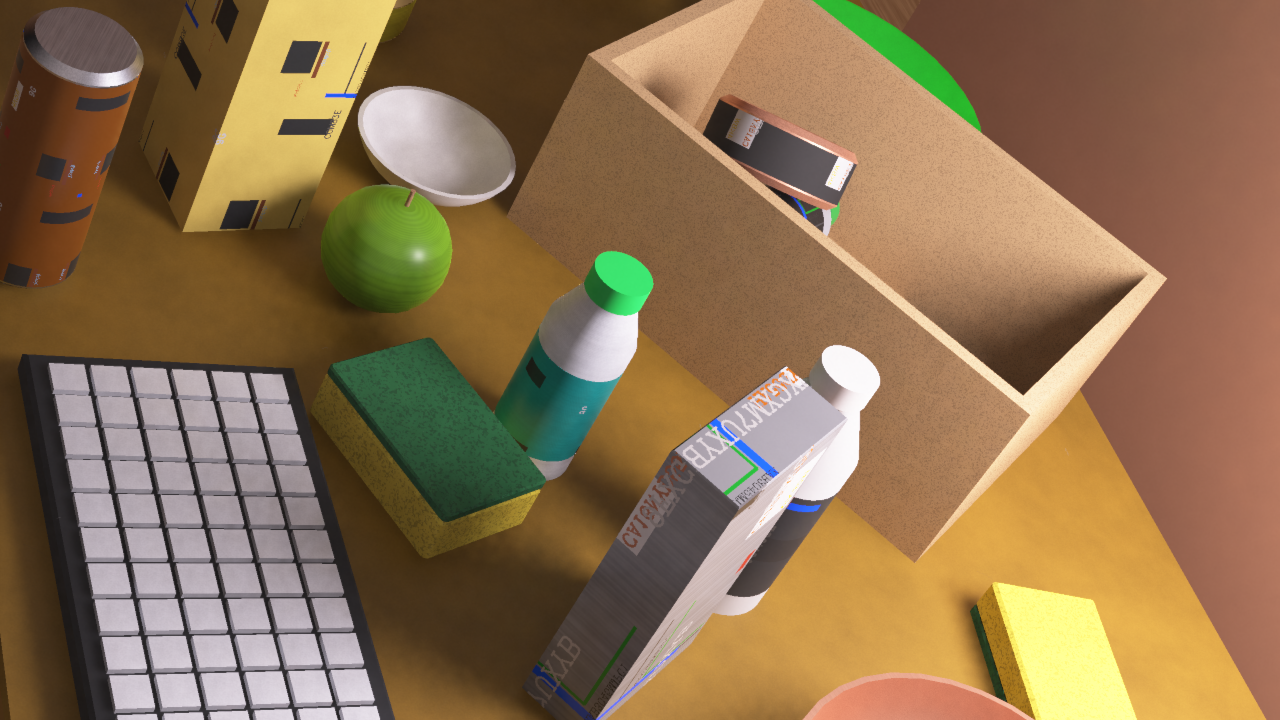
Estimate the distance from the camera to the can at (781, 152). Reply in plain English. Maybe 112.5 centimetres.
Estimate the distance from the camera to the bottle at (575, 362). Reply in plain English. Maybe 99.3 centimetres.
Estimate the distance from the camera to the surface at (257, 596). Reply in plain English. Maybe 90.2 centimetres.
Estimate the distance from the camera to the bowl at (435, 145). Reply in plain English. Maybe 119.8 centimetres.
